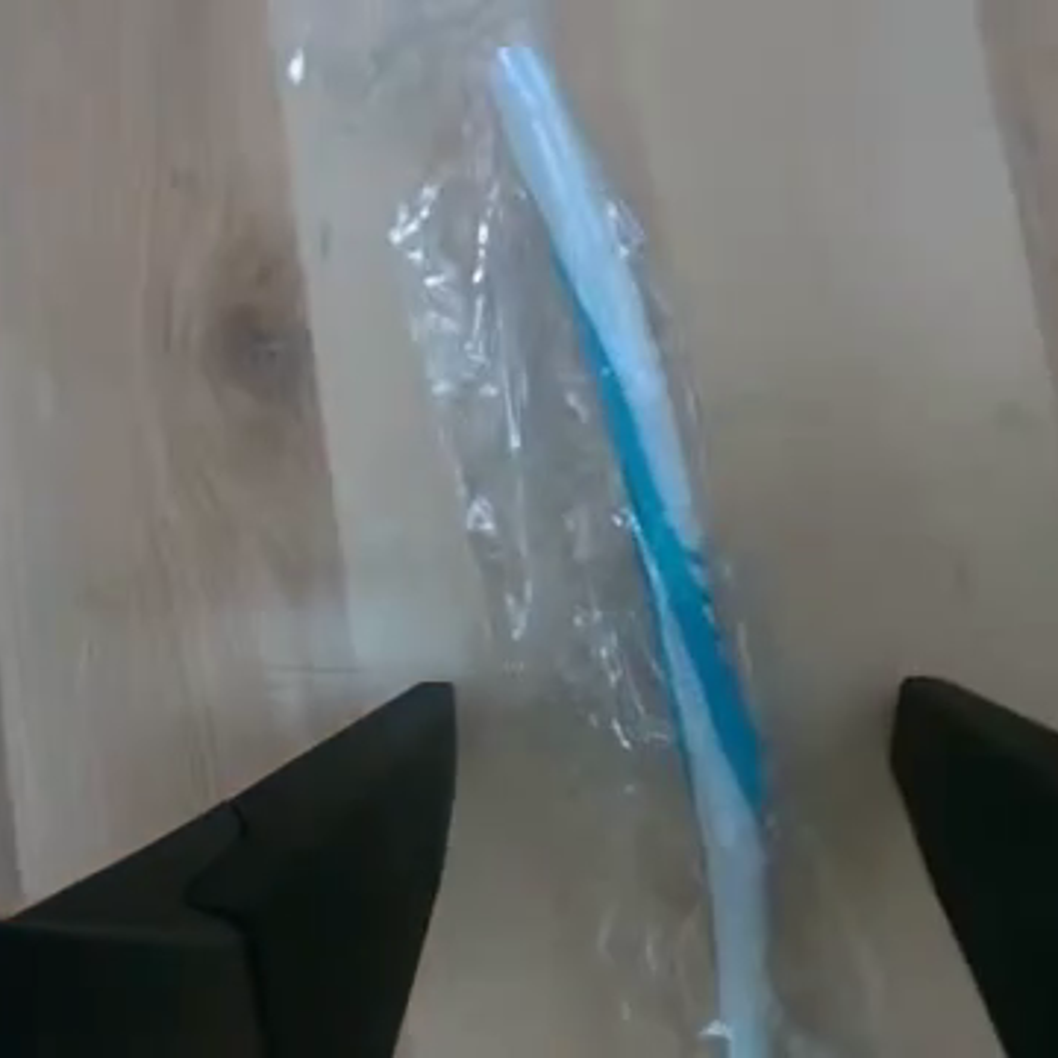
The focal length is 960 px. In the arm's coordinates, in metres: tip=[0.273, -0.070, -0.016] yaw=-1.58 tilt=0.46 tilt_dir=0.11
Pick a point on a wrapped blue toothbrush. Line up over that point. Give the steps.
Wrapped blue toothbrush: pixel (642, 559)
Going straight down, the gripper lands at: (690, 704)
Error right in the image ≈ -0.005 m
Error up in the image ≈ 0.016 m
Image right, in the arm's axes = (cos(yaw), sin(yaw)) = (cos(-1.58), sin(-1.58)) = (-0.009, -1.000)
Image up, in the arm's axes = (-sin(yaw), cos(yaw)) = (1.000, -0.009)
Move = error right × image right + error up × image up = -0.005 × (-0.009, -1.000) + 0.016 × (1.000, -0.009) = (0.016, 0.005) m
Target = tip + move = (0.273, -0.070) + (0.016, 0.005) = (0.289, -0.065) m
Length of the move = √(0.016² + 0.005²) = 0.017 m
Lined up before the move (within 0.02 m)? 0.017 < 0.02, so yes
